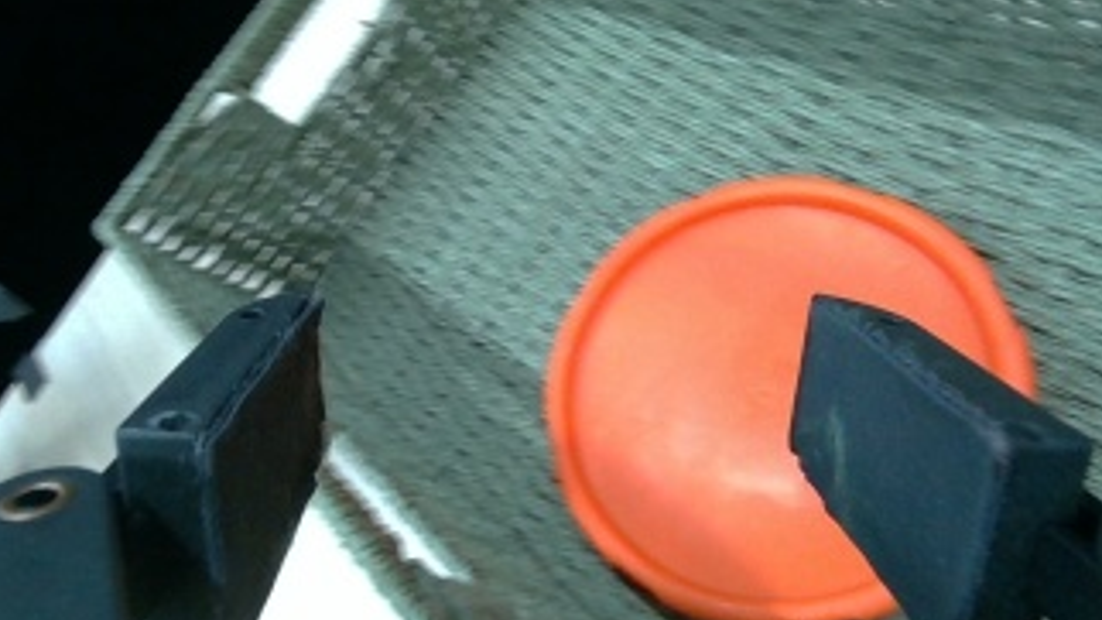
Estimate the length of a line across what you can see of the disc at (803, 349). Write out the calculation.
Actual span ≈ 14.6 cm
Edges: (647, 590), (899, 202)
Apparent span = √((899 - 647)² + (590 - 202)²) = 463 px
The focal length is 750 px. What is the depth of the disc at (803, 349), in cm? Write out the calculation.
Distance from the camera = focal length · actual span / apparent span = 750 · 14.6 / 463 = 23.7 cm
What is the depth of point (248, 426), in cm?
7.5
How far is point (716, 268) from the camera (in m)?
0.262
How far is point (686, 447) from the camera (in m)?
0.248
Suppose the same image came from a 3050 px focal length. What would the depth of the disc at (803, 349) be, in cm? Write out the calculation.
Distance from the camera = focal length · actual span / apparent span = 3050 · 14.6 / 463 = 96.2 cm
